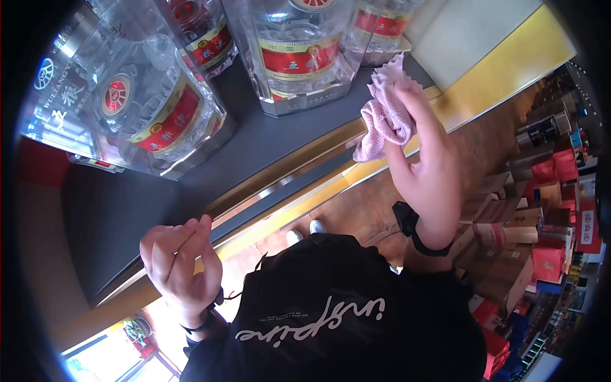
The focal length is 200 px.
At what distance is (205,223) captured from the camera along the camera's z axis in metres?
0.177

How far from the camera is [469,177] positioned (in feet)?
5.578

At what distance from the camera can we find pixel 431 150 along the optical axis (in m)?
0.168

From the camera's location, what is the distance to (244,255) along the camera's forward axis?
1420 millimetres

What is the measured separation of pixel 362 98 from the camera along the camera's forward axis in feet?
0.693

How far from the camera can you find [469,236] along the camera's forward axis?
1212 millimetres

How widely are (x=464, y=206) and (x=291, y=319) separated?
95.39 inches

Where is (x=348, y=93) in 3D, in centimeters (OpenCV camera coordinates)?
(4.2, -11.6, 21.2)

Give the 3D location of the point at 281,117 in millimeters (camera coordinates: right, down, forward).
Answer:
(-34, -81, 203)

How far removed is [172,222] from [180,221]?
0.040 ft

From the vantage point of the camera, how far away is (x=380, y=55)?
19.6 cm

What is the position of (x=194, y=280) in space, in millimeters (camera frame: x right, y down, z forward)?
(-123, 92, 160)

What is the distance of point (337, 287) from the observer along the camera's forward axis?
26.5 cm

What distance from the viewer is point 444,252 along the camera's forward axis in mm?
242
